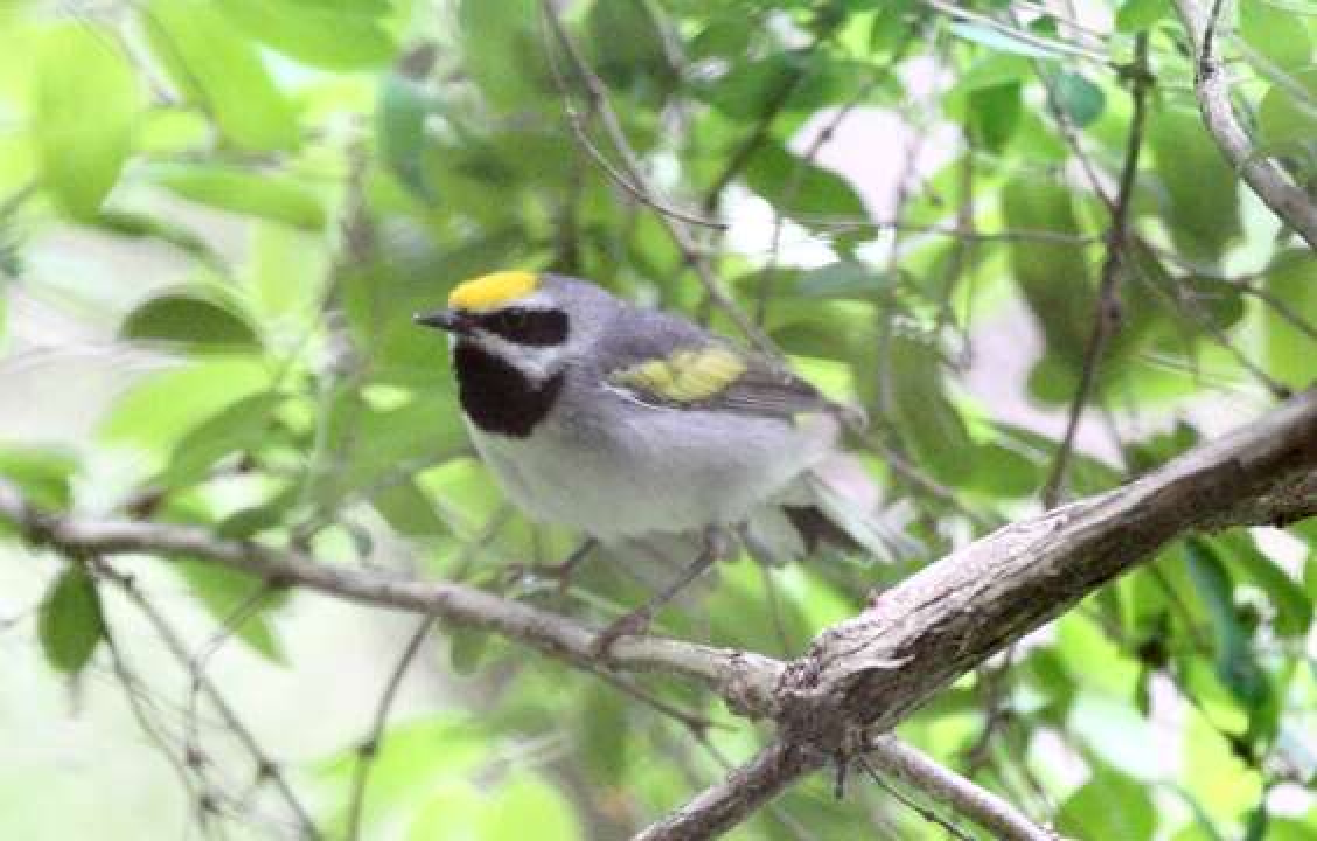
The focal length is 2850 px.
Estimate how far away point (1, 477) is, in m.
0.687
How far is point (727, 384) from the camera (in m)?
0.683
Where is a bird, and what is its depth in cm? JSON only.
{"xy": [650, 431], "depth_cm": 68.0}
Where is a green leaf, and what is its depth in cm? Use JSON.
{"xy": [1051, 269], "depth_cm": 65.2}
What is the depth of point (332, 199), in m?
0.723
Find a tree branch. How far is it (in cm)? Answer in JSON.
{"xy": [1108, 276], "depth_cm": 60.1}
